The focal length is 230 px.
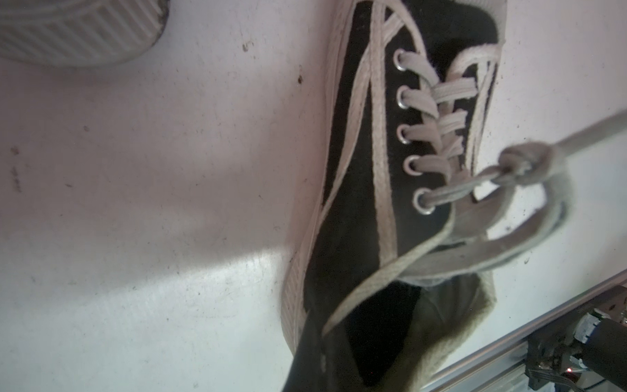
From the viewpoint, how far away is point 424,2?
0.326ft

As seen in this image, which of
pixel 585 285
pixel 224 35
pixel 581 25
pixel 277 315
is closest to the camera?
pixel 224 35

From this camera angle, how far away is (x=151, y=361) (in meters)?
0.131

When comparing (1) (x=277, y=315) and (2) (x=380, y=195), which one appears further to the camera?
(1) (x=277, y=315)

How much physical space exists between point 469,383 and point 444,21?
308 mm

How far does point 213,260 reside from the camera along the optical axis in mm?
131

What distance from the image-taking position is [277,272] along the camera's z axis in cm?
14.5

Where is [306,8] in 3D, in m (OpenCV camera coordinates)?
(-0.003, -0.091, 0.119)

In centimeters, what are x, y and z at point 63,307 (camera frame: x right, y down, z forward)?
(-11.9, 5.0, 11.3)

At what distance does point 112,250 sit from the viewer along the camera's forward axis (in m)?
0.115

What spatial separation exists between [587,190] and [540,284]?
0.108 metres

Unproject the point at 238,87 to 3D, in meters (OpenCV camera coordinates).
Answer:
(-0.038, -0.051, 0.117)

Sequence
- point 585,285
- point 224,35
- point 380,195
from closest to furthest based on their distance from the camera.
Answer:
point 380,195, point 224,35, point 585,285

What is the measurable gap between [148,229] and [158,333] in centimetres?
5.6

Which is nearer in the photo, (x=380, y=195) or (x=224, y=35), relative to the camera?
(x=380, y=195)

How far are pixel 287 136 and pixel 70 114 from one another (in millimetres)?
93

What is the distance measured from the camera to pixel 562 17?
18.2 cm

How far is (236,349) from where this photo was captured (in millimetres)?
147

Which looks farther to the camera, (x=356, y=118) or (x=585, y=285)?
(x=585, y=285)

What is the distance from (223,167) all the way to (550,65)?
270mm

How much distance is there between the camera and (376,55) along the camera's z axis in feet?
0.310

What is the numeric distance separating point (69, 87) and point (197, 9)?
0.202 ft

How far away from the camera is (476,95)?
10.8cm
